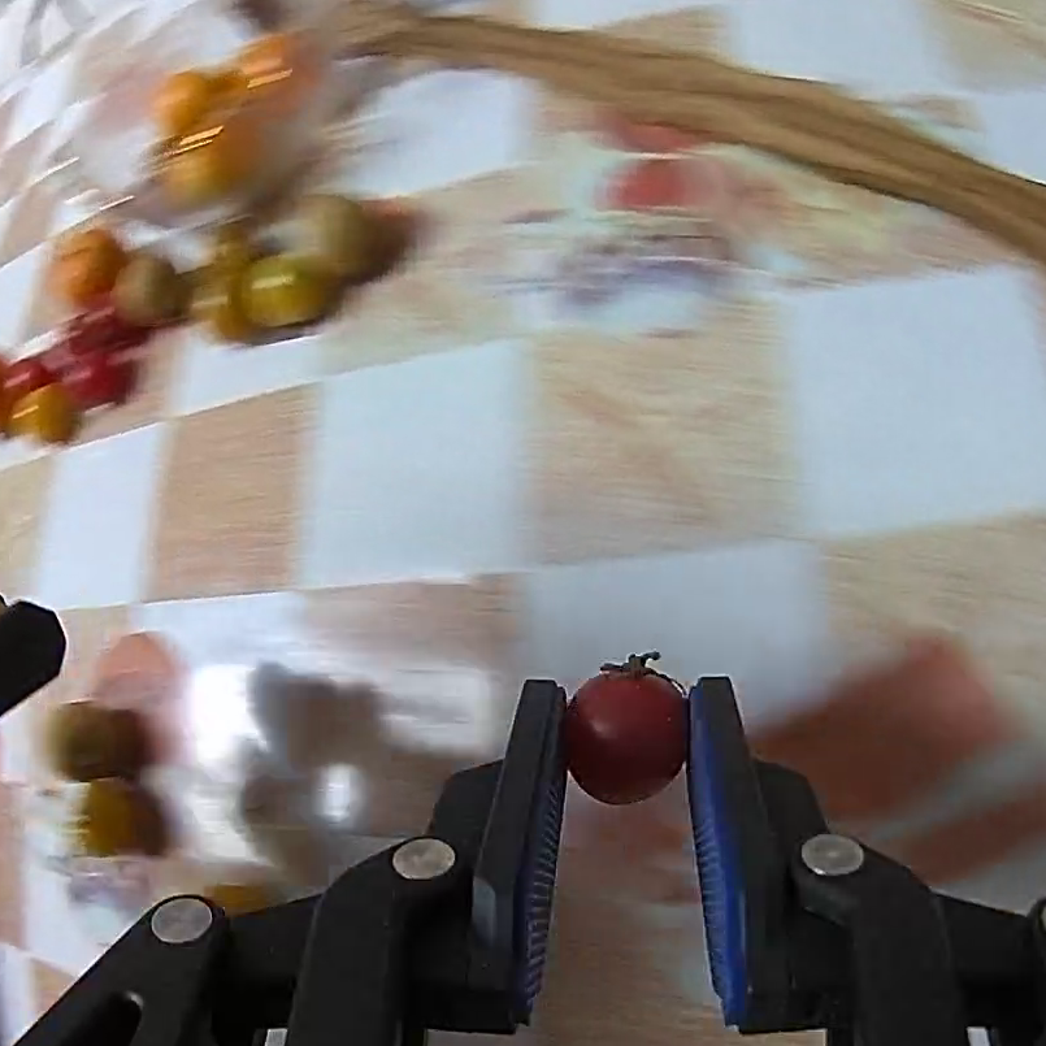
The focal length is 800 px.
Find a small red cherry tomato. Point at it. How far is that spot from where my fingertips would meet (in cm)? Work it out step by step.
Where the fingertips would meet: at (628, 724), depth ≈ 12.9 cm
Small red cherry tomato: at (625, 737), depth ≈ 10.7 cm
Forward = object depth - fingertip depth = 10.7 - 12.9 = -2.2 cm
Right of the fingertips ≈ -0.1 cm
Down from the fingertips ≈ -0.4 cm
Straight-line distance = sqrt(forward^2 + right^2 + down^2) = sqrt((-2.2)^2 + (-0.1)^2 + (-0.4)^2) = 2.2 cm
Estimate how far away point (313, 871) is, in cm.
17.7
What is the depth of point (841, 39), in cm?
21.5
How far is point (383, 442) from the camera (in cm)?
21.0
